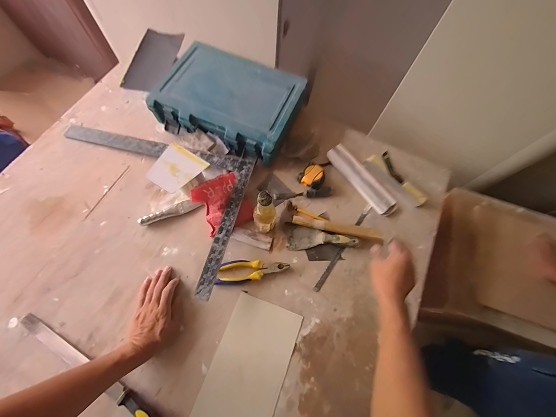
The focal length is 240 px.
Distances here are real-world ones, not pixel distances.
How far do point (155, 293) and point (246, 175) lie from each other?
38.4cm

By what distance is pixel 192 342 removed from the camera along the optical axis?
1.870 feet

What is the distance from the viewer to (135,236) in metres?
0.652

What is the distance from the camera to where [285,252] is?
2.168ft

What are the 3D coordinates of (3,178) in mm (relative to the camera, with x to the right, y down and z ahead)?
(-781, -85, 677)

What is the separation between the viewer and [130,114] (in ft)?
2.651

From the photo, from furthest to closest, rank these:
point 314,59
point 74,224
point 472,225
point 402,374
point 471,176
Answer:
1. point 314,59
2. point 471,176
3. point 472,225
4. point 74,224
5. point 402,374

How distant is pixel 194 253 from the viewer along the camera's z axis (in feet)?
2.122

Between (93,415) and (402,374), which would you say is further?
(93,415)

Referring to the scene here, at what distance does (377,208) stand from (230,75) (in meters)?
0.615

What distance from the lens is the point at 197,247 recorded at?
0.653 metres

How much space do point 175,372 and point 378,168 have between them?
2.517 feet

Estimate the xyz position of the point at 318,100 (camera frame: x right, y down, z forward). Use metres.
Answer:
(0.322, -0.870, 1.918)

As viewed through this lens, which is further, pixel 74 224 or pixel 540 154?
pixel 540 154

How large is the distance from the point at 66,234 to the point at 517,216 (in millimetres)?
1496

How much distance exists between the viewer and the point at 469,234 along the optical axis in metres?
0.905

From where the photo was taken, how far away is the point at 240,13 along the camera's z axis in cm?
141.0

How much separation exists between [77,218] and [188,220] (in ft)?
0.988

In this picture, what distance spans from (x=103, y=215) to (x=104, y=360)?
1.238ft

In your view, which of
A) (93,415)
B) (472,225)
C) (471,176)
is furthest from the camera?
(471,176)

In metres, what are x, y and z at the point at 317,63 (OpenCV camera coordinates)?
(0.282, -1.048, 1.720)

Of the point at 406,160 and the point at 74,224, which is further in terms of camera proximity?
the point at 406,160

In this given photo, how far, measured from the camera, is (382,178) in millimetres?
743
